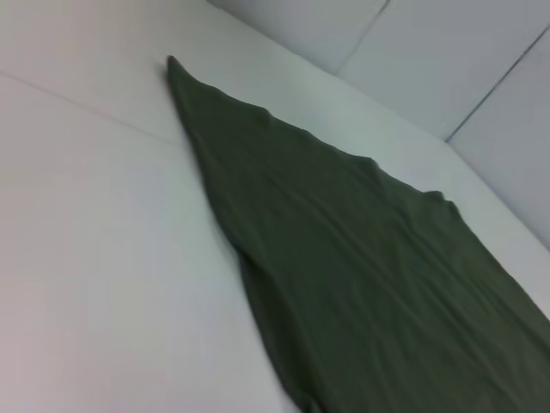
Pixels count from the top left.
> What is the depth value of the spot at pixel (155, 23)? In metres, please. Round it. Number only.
0.65
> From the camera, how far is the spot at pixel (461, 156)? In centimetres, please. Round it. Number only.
129
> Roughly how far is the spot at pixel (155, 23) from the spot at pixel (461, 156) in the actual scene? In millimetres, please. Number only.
888
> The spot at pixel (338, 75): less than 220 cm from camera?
yes
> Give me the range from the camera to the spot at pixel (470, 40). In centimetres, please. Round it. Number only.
112
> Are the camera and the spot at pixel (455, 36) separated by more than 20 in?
yes
